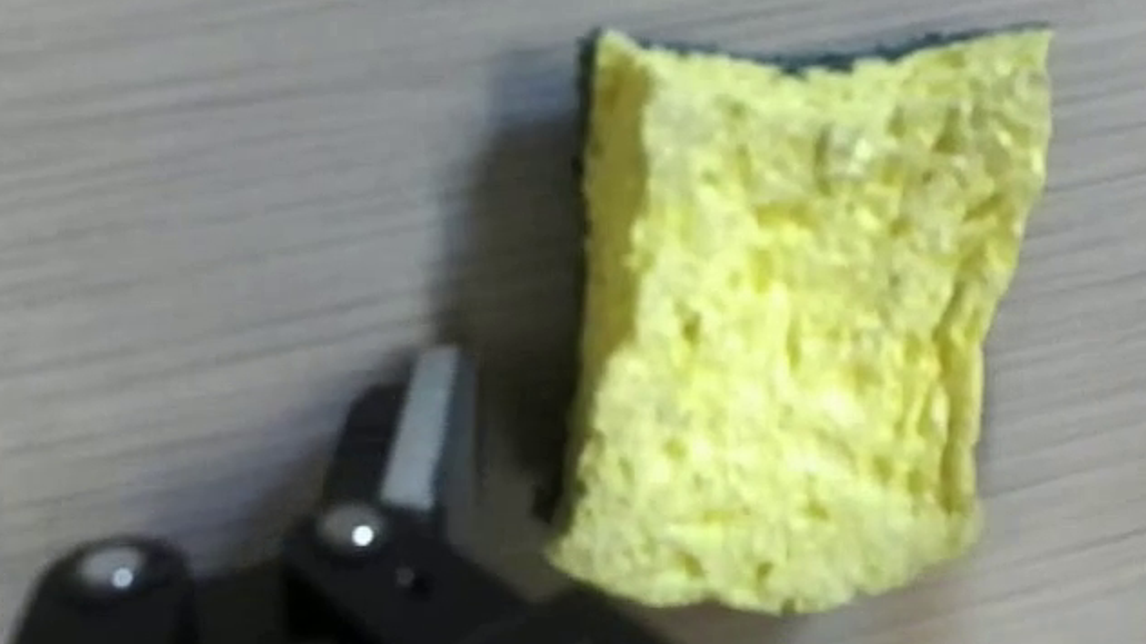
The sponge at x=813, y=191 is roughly 4.5 centimetres across.
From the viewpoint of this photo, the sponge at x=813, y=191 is 14.2 centimetres away.
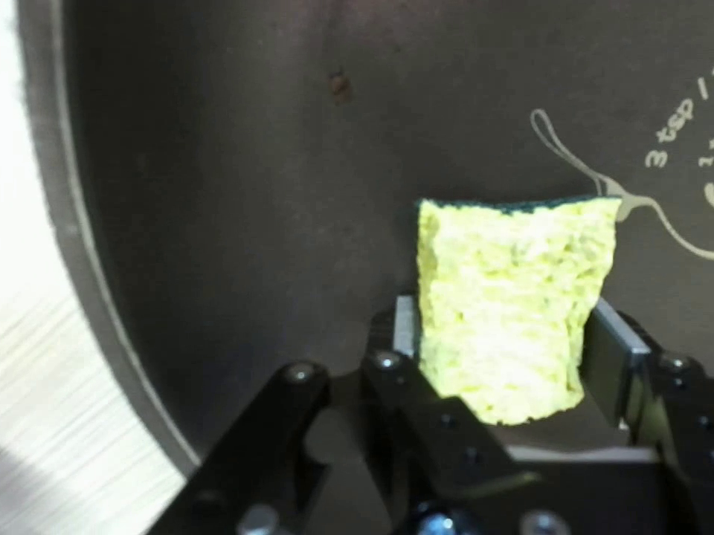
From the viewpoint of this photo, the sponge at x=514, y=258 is 14.2 centimetres away.
